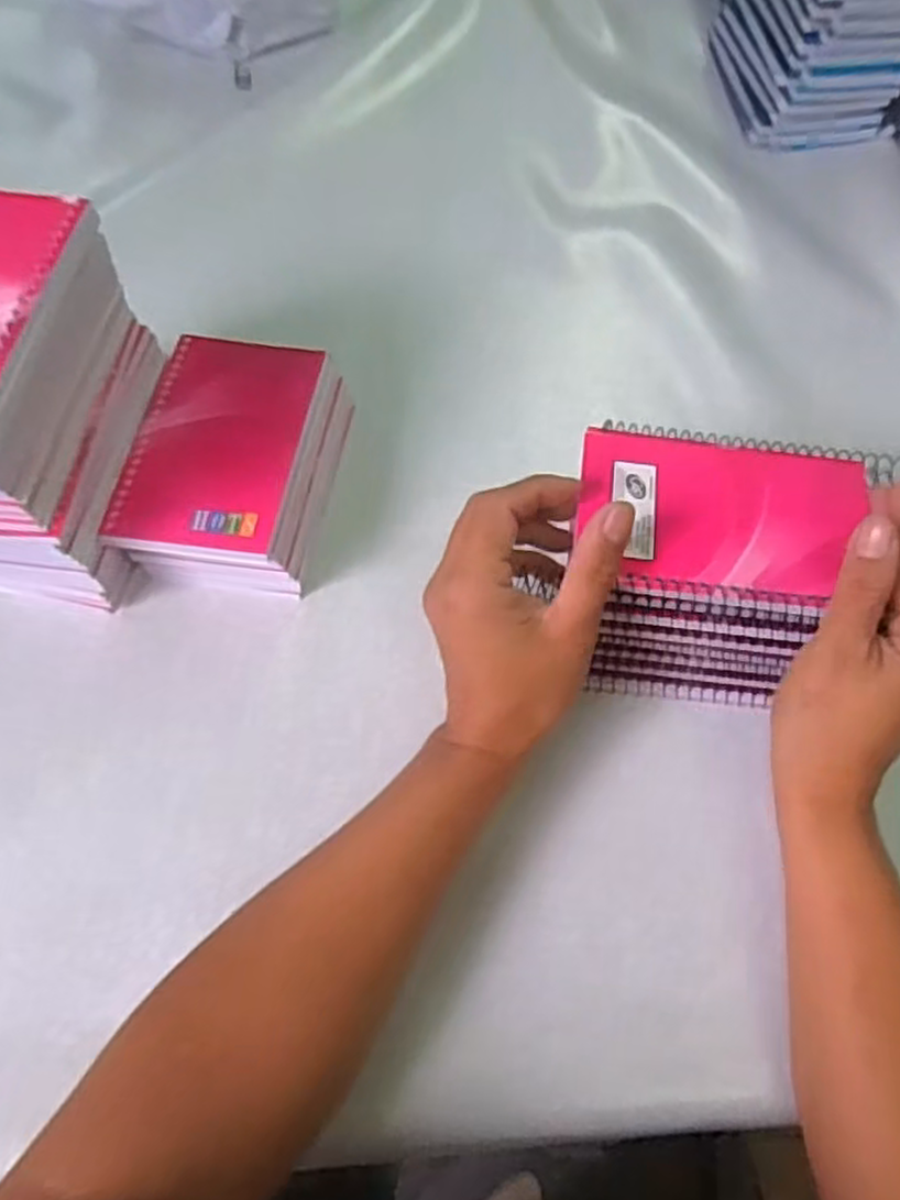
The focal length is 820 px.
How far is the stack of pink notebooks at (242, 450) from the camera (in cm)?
43.2
